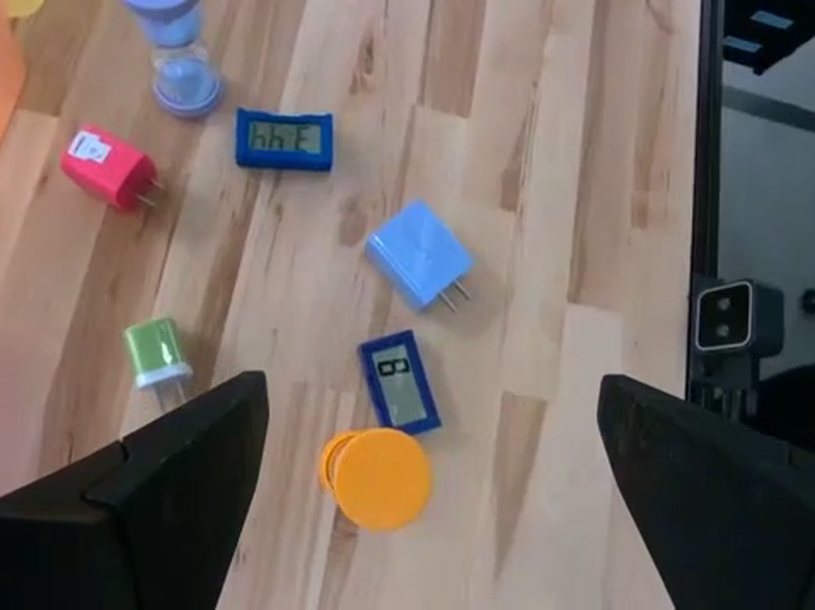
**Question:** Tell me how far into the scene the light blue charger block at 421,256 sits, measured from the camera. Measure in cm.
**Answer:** 34.3 centimeters

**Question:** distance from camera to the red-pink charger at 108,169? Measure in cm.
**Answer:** 31.5 centimeters

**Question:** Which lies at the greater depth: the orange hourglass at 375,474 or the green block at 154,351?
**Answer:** the green block

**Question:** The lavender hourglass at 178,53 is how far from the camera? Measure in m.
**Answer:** 0.312 meters

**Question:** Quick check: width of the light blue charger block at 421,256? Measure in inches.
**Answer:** 1.9 inches

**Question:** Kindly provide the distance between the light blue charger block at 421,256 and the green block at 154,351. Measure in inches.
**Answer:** 6.5 inches

